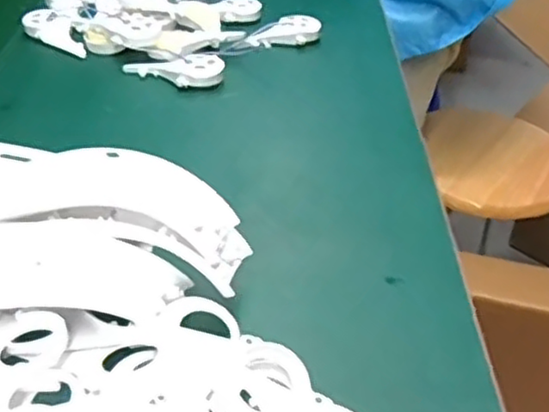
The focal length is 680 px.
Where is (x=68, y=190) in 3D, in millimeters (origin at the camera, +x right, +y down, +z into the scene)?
(-116, -9, 392)

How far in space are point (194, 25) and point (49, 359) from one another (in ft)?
1.487

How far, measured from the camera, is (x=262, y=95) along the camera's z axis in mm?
639

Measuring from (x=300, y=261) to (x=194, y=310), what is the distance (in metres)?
0.097

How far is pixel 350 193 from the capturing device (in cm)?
51.2

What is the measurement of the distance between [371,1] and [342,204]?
41.5 centimetres

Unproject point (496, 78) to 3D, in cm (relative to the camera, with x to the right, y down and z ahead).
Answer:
(86.8, -49.7, 260.9)

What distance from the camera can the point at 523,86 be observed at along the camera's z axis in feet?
8.527

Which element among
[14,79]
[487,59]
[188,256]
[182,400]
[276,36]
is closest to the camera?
[182,400]

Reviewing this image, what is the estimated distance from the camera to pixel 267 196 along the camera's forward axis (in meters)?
0.509

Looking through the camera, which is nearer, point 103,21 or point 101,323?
point 101,323

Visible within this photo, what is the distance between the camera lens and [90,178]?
39.4cm

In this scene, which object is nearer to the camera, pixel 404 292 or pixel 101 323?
pixel 101 323

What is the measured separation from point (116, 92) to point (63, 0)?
204 mm

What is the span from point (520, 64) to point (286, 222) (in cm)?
240.7

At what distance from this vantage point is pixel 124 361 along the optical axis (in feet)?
1.164

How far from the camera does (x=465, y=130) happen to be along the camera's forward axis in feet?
4.002

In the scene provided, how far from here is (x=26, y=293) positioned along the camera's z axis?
0.373 m

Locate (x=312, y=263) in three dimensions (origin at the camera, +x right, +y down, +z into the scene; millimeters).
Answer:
(25, 38, 444)

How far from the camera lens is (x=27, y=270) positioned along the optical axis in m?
0.383

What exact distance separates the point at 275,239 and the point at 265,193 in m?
0.062

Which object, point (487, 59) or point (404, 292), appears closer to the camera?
point (404, 292)

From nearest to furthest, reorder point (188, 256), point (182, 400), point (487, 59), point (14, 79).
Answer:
1. point (182, 400)
2. point (188, 256)
3. point (14, 79)
4. point (487, 59)
